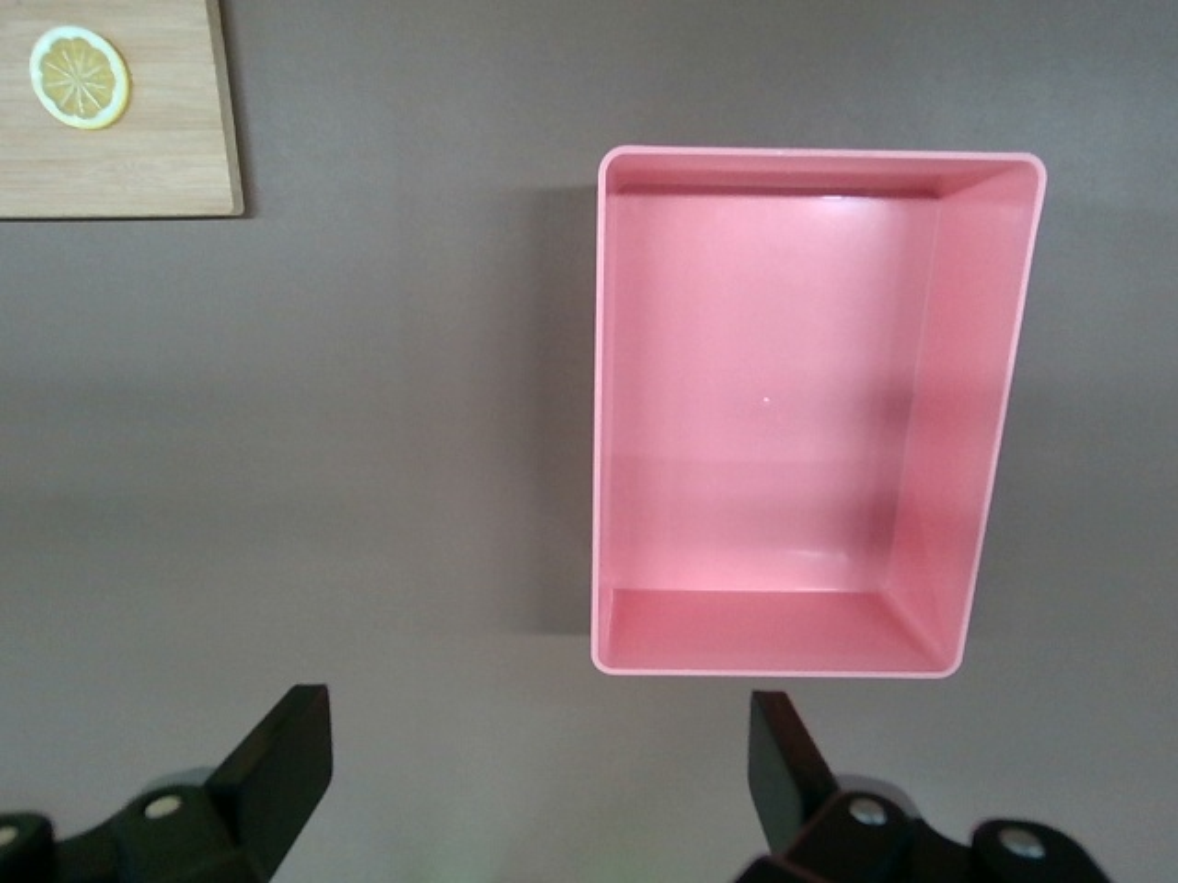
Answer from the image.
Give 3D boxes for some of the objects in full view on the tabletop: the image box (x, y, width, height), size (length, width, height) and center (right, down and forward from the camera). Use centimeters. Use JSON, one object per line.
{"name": "pink plastic bin", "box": [593, 147, 452, 530], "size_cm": [32.4, 24.3, 9.2], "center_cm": [12.6, -1.6, 47.1]}

